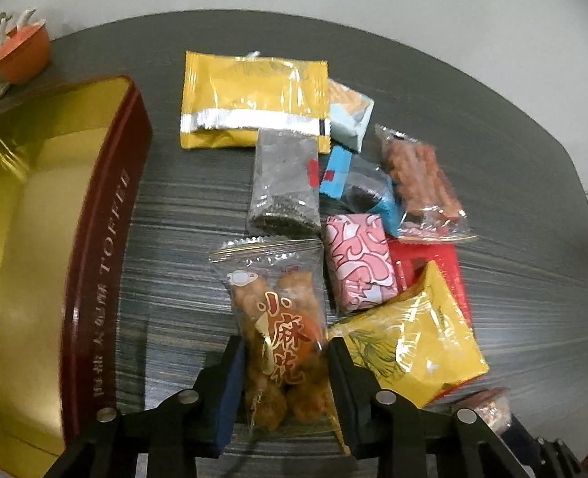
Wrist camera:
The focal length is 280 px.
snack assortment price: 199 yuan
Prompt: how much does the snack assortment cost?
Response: 199 yuan

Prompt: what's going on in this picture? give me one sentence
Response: a black gripper is reaching over a dark table scattered with small colorful snack packets, next to a box with a dark red side.

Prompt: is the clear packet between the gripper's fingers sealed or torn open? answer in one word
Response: sealed

Prompt: Depth estimate for pixel (447, 381), please.
Response: Approximately 110 mm.

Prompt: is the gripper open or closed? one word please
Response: open

Prompt: Which has more distance from the camera: the large yellow pack near (253, 97) or the open gold-lined red toffee tin near (104, 255)?
Response: Looks like the large yellow pack.

